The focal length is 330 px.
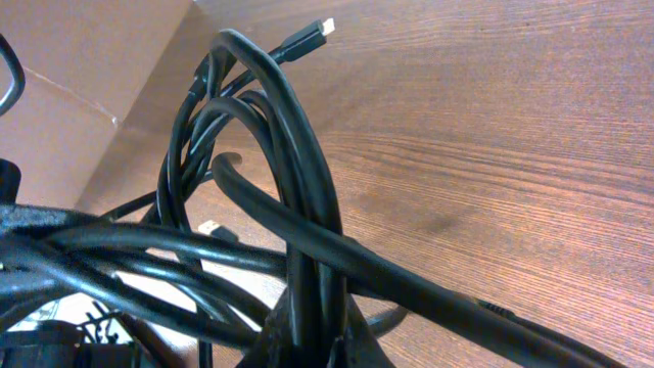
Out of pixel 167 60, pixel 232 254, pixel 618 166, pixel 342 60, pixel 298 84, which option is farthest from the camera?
pixel 167 60

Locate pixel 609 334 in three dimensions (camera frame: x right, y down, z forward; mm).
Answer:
(194, 103, 224)

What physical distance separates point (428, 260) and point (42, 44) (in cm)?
91.1

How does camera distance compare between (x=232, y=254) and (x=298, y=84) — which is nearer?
(x=232, y=254)

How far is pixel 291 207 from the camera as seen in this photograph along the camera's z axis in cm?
8.0

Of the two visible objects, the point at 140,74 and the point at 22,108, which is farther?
the point at 140,74

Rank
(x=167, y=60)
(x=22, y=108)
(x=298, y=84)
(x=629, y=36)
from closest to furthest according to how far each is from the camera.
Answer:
(x=629, y=36), (x=298, y=84), (x=22, y=108), (x=167, y=60)

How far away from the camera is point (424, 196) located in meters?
0.336

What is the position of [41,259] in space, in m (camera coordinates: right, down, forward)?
(-0.072, 0.019, 0.084)

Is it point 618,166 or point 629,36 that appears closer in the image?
point 618,166

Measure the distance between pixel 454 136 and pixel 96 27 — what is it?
2.886 ft

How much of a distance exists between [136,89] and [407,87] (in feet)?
2.544

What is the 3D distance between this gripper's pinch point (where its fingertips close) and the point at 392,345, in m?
0.238

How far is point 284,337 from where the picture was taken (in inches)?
2.60

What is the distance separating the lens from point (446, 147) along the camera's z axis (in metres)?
0.345

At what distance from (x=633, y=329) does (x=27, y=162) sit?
1.025 meters

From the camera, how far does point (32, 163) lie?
29.28 inches

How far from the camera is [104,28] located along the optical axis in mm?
803

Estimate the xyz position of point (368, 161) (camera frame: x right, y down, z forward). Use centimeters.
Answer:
(5.2, -2.6, 39.1)

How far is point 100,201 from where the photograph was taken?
29.47 inches

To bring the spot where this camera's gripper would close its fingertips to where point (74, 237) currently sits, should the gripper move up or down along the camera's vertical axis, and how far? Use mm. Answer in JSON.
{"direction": "up", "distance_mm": 20}

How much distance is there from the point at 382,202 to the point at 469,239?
9.6cm

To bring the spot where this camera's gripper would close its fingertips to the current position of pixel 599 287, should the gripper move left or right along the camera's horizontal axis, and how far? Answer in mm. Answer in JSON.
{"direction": "right", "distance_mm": 198}

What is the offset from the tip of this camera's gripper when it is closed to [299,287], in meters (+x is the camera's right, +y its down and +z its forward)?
(-0.005, -0.013, -0.025)

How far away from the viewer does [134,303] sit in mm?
89

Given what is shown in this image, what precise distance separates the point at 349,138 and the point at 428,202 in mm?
138

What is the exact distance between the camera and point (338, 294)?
69mm
